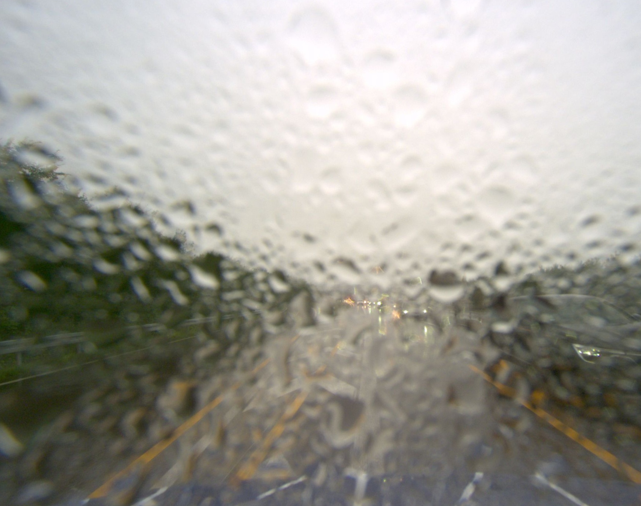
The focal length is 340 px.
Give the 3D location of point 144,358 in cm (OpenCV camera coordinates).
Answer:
(-713, 442, 1447)

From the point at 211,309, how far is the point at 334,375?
26.7m

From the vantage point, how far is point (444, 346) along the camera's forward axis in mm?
10038

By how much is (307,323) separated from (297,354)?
14434 millimetres

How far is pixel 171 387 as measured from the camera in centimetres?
693

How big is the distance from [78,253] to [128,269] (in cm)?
330

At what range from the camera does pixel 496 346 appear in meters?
6.29

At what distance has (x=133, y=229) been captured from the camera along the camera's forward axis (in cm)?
2066

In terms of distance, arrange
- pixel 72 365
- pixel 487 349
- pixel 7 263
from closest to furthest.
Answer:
pixel 487 349 → pixel 72 365 → pixel 7 263

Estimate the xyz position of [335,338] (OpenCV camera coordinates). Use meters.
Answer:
(0.73, 3.82, 14.54)

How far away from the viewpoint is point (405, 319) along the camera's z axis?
957 inches

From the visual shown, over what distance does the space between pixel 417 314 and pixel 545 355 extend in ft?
64.1

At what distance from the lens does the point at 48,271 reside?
51.7 feet

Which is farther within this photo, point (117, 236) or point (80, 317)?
point (117, 236)

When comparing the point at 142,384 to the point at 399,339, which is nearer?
the point at 142,384

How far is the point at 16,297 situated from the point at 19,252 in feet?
5.27

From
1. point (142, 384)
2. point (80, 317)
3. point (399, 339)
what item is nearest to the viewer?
point (142, 384)

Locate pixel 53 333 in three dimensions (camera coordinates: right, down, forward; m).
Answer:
(-10.68, 3.44, 14.97)

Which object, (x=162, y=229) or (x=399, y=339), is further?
(x=162, y=229)

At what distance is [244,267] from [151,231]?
27.3 m

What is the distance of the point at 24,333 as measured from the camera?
47.4 ft

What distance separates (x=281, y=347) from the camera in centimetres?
1235

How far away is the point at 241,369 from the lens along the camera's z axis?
8.56m
